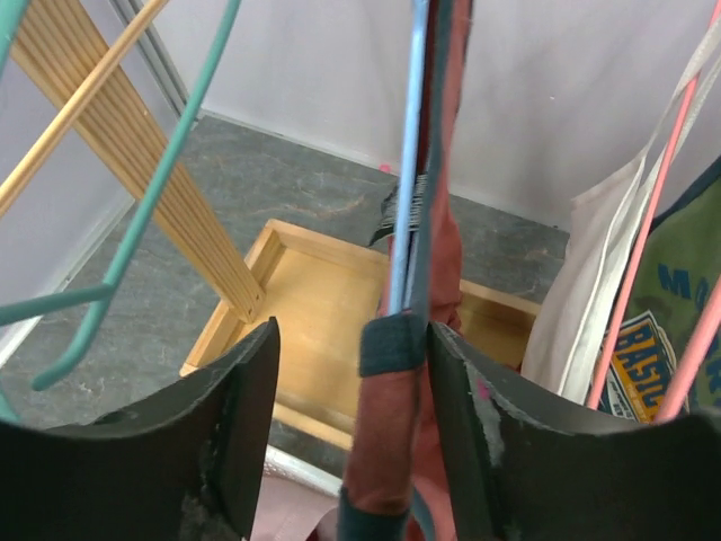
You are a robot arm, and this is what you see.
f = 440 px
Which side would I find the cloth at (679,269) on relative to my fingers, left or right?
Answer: Right
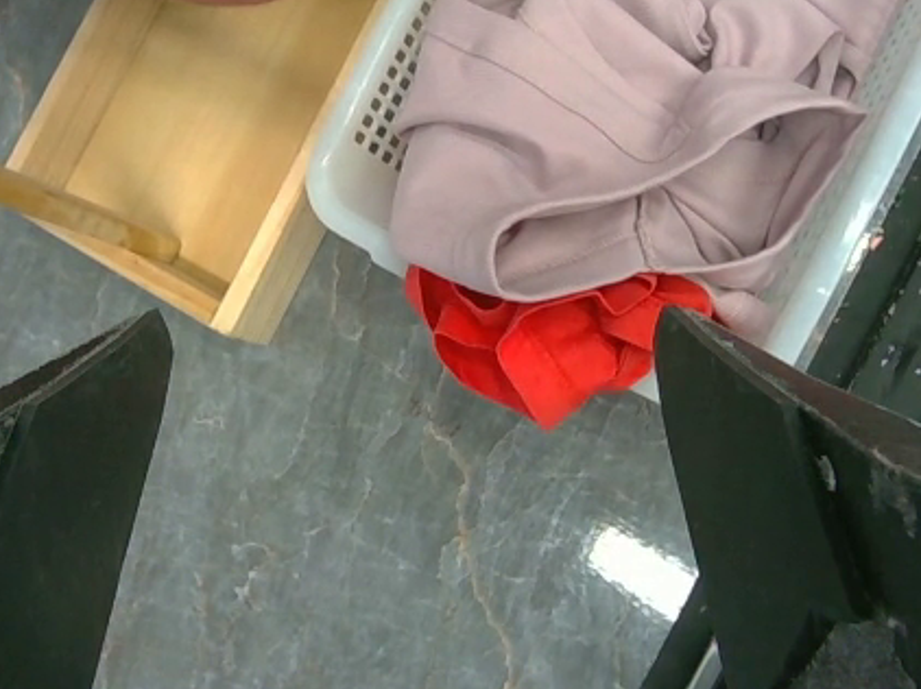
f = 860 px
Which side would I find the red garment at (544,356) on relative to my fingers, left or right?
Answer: Right
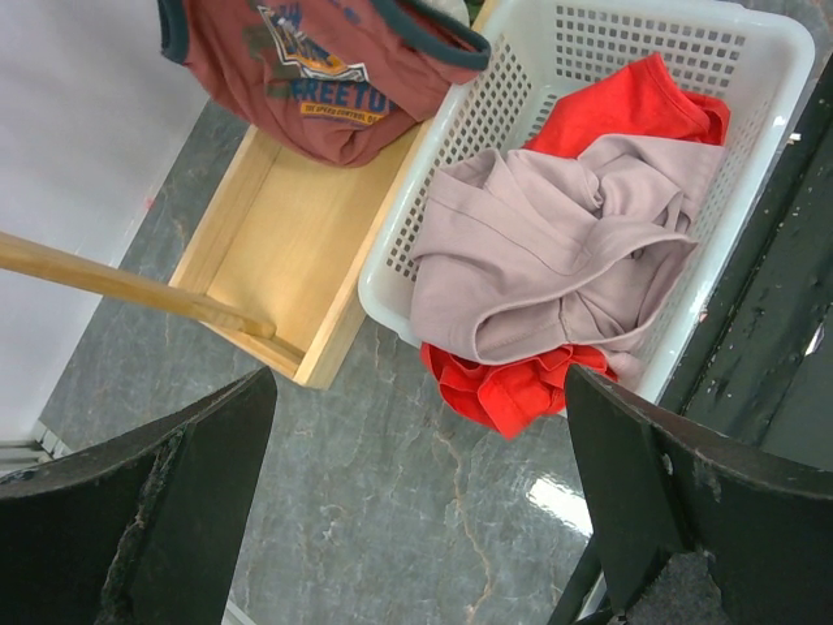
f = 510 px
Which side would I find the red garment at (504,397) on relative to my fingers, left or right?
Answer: Right
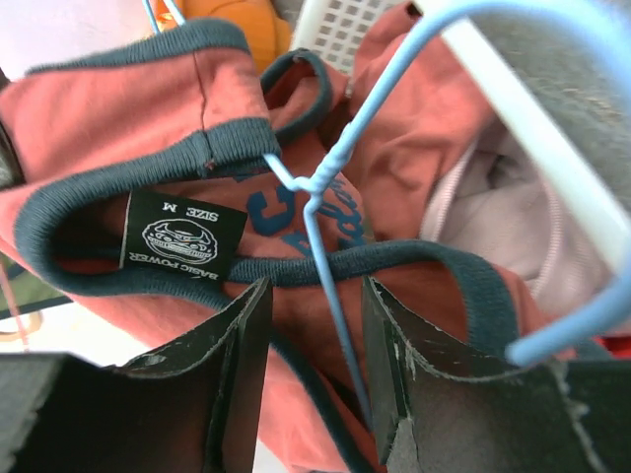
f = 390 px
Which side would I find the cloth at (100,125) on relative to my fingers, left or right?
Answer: Left
